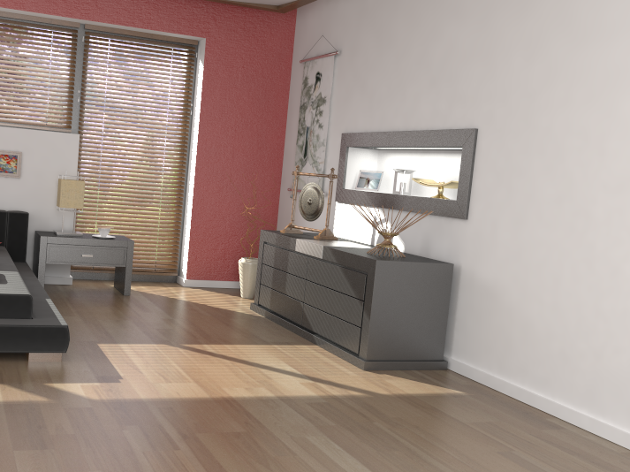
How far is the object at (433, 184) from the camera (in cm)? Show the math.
Opposite edges: (412, 179), (458, 183)
Real size ~ 28.7 cm
Apparent size = sqrt((458 - 412)**2 + (183 - 179)**2) = 46 px
Focal length ~ 780 px
Depth = focal length * real size / apparent size = 780 * 28.7 / 46 = 486.7 cm
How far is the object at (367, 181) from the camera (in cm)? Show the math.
Opposite edges: (356, 188), (382, 172)
Real size ~ 22.4 cm
Apparent size = sqrt((382 - 356)**2 + (188 - 172)**2) = 31 px
Depth = focal length * real size / apparent size = 780 * 22.4 / 31 = 563.6 cm
